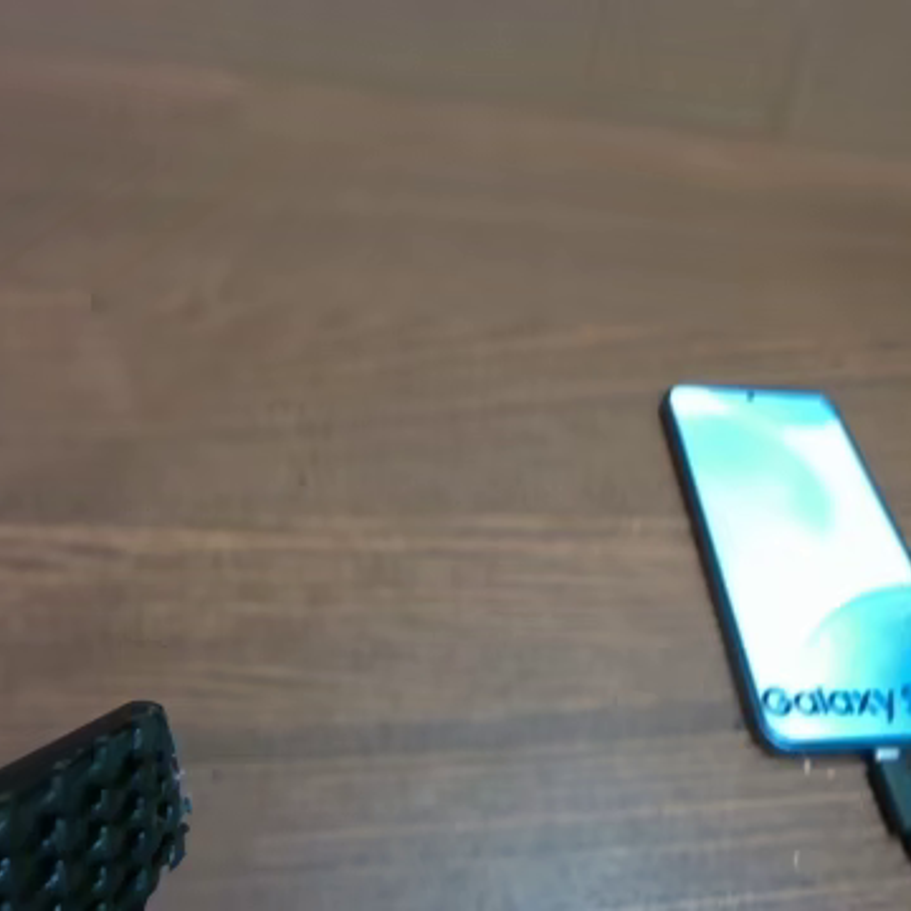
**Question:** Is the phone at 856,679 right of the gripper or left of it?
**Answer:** Right, that's it.

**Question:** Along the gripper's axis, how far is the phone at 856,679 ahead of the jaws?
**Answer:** I'd say 121 millimeters.

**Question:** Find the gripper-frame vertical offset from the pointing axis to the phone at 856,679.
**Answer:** You'd move 96 millimeters down.

